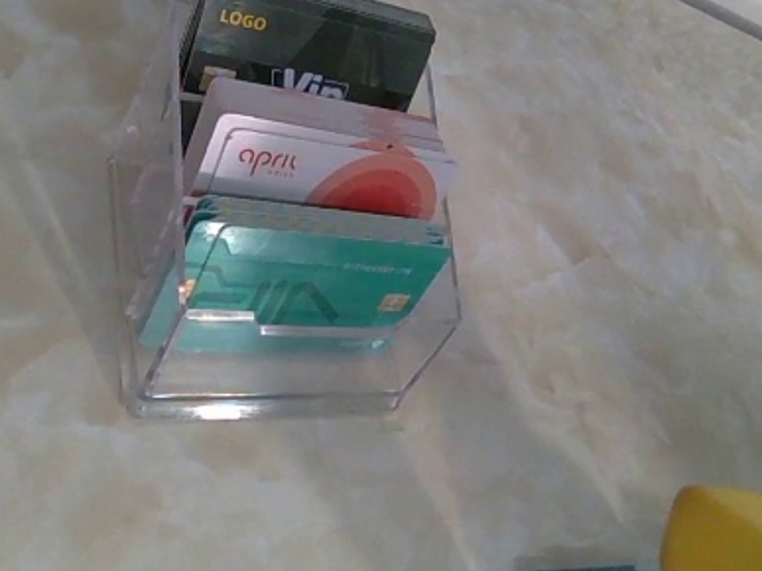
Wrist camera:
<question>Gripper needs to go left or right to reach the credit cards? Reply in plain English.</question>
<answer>I'd say right.</answer>
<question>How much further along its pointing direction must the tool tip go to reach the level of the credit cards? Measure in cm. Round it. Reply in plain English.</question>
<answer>Something like 14 centimetres.</answer>
